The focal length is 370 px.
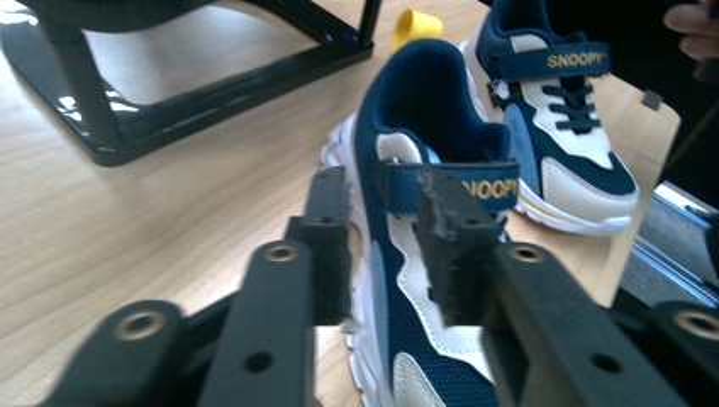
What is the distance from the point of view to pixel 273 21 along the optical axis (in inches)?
14.66

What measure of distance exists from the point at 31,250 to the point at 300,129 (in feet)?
0.57

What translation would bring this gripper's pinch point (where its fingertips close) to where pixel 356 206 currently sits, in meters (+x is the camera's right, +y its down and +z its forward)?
(-0.011, -0.005, 0.104)

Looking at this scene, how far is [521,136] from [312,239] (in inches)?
9.06

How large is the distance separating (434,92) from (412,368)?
0.14 meters

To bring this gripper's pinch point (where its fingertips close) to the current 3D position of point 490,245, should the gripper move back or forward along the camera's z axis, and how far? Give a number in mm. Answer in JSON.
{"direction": "back", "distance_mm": 32}

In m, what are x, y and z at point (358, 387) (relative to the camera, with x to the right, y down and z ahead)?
(0.000, 0.088, 0.174)

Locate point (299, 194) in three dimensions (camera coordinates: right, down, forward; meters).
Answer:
(-0.038, -0.006, 0.242)

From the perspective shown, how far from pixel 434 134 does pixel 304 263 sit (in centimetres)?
15.8

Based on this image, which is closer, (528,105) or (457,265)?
(457,265)

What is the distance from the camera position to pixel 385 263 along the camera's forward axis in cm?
16.3

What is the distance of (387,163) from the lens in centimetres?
15.2

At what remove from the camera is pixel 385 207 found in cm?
15.5

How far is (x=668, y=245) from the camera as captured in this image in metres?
1.49

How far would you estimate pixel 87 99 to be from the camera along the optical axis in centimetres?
19.3

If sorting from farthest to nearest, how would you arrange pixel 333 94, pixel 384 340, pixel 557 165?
pixel 333 94
pixel 557 165
pixel 384 340

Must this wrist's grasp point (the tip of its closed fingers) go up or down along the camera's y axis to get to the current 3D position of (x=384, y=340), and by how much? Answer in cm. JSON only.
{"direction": "down", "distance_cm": 5.3}

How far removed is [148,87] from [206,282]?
16.9 cm

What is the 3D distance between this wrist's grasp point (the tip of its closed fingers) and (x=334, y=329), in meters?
0.10

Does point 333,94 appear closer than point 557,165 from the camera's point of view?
No

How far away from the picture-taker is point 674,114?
0.45 m

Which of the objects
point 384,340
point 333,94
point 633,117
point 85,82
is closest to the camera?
point 384,340

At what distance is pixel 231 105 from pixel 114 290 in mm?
146

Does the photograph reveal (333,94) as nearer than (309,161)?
No

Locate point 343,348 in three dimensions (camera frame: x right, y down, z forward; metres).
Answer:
(-0.007, 0.074, 0.186)

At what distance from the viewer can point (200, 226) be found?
8.32 inches

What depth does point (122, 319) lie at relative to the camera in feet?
0.20
